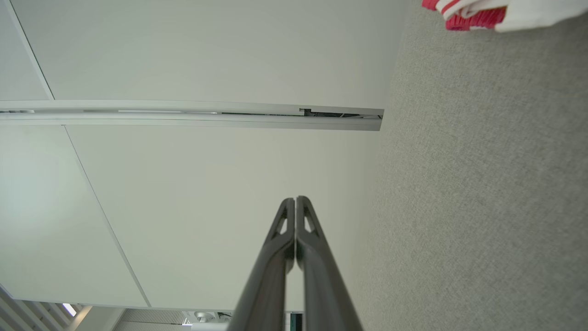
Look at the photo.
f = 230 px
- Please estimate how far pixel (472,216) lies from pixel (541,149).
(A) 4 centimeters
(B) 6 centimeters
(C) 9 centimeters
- B
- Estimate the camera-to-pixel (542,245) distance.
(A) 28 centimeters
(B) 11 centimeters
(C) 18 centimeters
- B
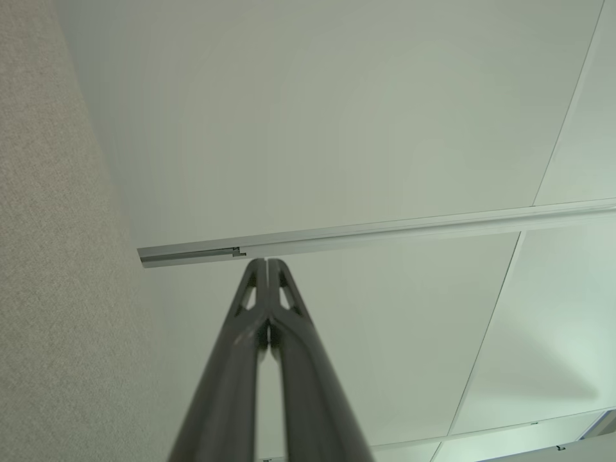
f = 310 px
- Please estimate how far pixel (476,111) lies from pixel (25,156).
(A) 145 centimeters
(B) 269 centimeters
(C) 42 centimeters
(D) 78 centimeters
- D
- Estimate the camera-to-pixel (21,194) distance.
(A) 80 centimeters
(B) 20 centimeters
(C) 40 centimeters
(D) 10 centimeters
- B
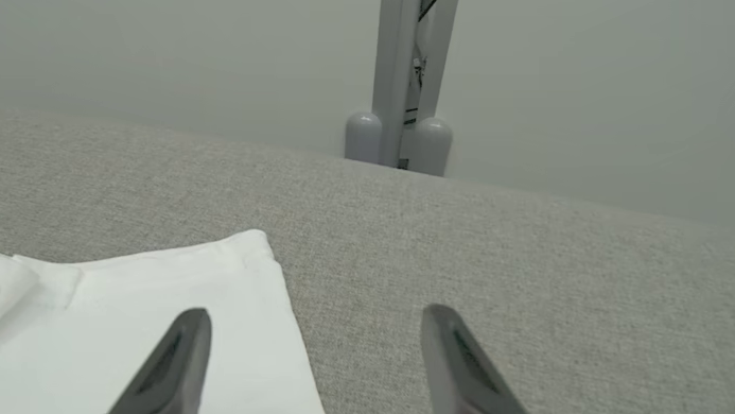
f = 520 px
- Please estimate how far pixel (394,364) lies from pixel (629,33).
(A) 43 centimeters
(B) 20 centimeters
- A
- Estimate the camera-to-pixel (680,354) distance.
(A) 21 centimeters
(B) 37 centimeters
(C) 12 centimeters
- A
